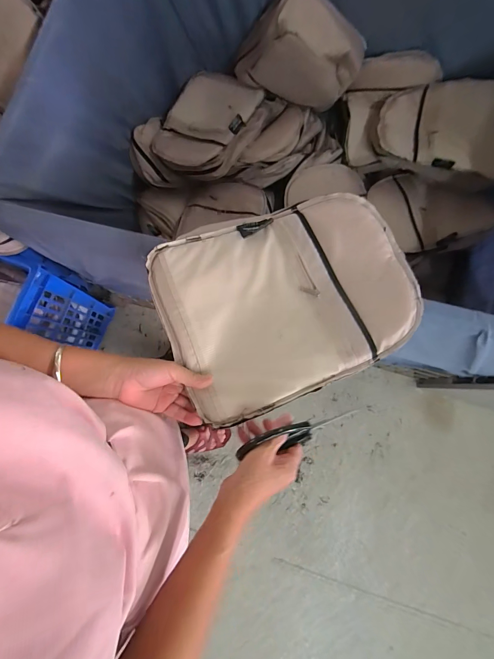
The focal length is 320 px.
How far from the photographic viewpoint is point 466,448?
1170 millimetres

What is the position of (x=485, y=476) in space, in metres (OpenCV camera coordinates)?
(0.840, 0.521, 1.151)

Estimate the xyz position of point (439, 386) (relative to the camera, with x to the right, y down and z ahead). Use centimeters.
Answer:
(63.6, 18.9, 107.8)

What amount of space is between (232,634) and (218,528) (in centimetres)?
108.1

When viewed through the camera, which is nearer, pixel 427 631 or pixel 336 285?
pixel 336 285

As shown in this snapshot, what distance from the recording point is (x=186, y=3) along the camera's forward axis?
0.914m

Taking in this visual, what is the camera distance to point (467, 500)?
115.1 centimetres

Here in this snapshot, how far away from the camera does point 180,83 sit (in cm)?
105.0

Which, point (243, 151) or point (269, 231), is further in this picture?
point (243, 151)

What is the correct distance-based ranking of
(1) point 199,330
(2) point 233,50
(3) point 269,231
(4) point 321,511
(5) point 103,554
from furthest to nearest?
(4) point 321,511
(2) point 233,50
(3) point 269,231
(1) point 199,330
(5) point 103,554

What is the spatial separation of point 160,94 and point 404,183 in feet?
2.763

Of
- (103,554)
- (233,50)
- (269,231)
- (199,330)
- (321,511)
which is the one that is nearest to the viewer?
(103,554)

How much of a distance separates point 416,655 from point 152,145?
185.6 cm

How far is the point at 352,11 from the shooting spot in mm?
862

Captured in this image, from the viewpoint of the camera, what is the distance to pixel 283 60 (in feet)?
2.885

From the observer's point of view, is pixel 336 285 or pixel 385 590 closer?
pixel 336 285

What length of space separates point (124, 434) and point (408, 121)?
3.794 ft

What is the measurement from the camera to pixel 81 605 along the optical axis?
0.198 m

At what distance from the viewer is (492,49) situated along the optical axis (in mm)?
846

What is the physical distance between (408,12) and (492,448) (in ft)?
4.475

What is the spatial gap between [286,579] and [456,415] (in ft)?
2.769

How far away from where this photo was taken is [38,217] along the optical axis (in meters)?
0.575

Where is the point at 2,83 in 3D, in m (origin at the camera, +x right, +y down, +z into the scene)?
(-0.574, -0.575, 0.739)
